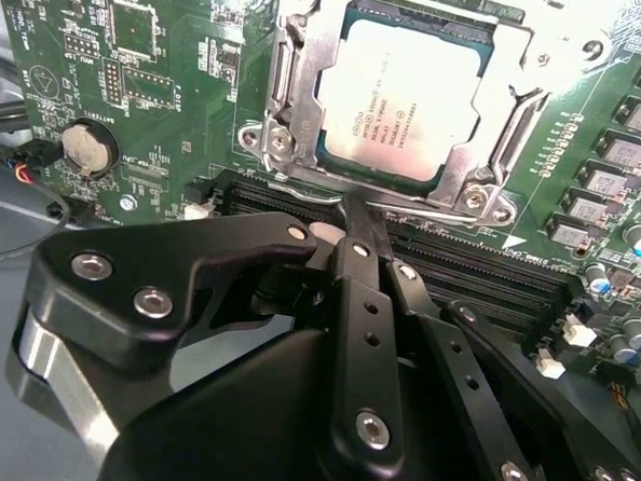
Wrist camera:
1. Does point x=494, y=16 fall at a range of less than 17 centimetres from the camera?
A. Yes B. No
A. Yes
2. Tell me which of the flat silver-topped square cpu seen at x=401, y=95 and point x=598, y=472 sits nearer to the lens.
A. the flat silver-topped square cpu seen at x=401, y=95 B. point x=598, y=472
B. point x=598, y=472
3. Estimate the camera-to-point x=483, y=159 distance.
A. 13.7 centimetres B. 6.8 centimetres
A. 13.7 centimetres
